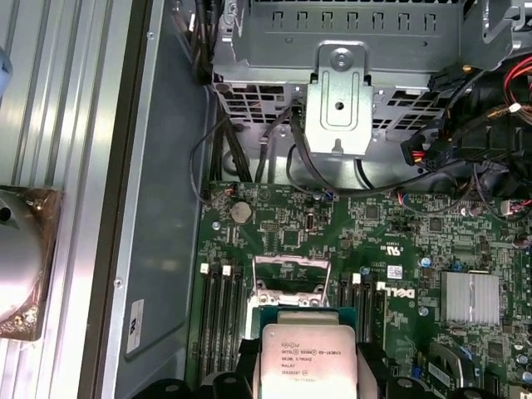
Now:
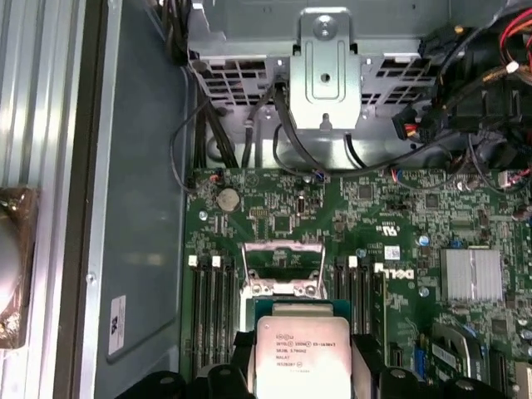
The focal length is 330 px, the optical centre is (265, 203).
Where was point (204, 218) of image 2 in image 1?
[217, 228]
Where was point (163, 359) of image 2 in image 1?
[171, 360]
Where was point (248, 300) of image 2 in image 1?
[254, 309]
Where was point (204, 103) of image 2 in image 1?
[223, 119]
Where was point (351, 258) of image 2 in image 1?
[354, 275]
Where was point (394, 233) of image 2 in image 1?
[397, 254]
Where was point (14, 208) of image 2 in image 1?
[39, 208]
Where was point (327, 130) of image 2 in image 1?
[338, 153]
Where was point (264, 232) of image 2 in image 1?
[273, 245]
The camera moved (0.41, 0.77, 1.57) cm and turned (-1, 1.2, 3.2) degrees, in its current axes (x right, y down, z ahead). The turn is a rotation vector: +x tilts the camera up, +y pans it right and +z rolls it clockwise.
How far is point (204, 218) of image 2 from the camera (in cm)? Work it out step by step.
Same point in image 1: (217, 228)
Lens distortion: small
Corrected for the turn = (217, 228) rotated by (1, -1.2, -3.2) degrees = (211, 225)
Parallax in x = 211 − 204 = 7 px, too small to triangulate
Estimated depth ≈ 30.0 cm
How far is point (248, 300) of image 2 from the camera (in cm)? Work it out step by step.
Same point in image 1: (254, 309)
Lens distortion: small
Corrected for the turn = (254, 309) rotated by (1, -1.2, -3.2) degrees = (253, 303)
Parallax in x = 253 − 248 = 5 px, too small to triangulate
Estimated depth ≈ 28.9 cm
